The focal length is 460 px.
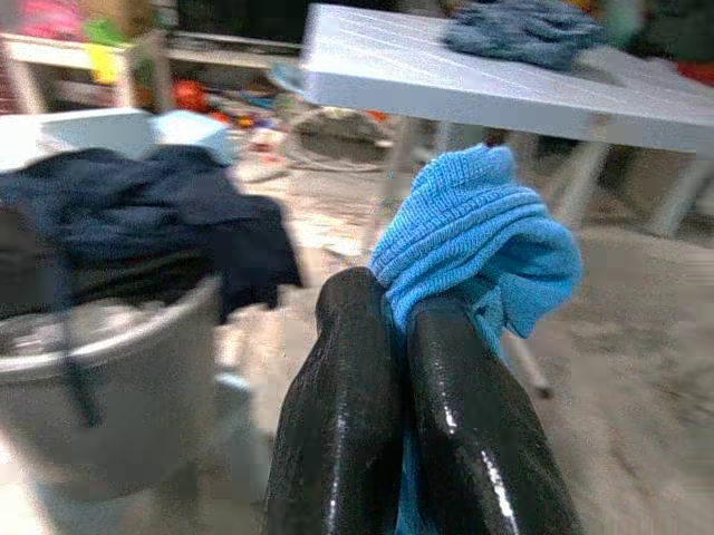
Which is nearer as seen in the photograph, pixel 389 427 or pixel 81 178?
pixel 389 427

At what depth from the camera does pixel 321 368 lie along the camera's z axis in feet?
0.222

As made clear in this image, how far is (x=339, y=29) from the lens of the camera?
832 mm

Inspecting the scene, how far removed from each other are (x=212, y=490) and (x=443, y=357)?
0.962 m

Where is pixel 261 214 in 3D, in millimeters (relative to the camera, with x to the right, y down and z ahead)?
(-103, -54, 471)

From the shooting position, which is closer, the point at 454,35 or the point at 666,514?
the point at 454,35

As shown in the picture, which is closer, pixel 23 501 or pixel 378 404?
pixel 378 404

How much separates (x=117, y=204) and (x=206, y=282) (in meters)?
0.115

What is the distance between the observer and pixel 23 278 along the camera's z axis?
0.397m

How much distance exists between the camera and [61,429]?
1.406 ft

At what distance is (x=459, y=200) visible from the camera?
0.293 ft

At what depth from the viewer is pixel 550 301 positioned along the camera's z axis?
101 millimetres

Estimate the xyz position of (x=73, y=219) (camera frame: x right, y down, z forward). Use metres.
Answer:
(-0.268, -0.045, 0.423)

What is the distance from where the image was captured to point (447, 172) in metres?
0.091

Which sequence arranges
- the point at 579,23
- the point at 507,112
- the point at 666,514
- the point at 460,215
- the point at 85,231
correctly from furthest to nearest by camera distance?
1. the point at 666,514
2. the point at 579,23
3. the point at 507,112
4. the point at 85,231
5. the point at 460,215

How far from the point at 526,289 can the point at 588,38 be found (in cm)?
81.0

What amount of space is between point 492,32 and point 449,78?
0.774 feet

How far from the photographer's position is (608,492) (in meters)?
0.956

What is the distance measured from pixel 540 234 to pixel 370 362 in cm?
4.7

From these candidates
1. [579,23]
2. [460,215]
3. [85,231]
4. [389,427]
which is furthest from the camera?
[579,23]

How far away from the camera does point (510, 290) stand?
0.099 metres

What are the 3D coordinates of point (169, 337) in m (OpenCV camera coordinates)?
(-0.171, 0.062, 0.405)

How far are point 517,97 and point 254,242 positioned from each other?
386 mm
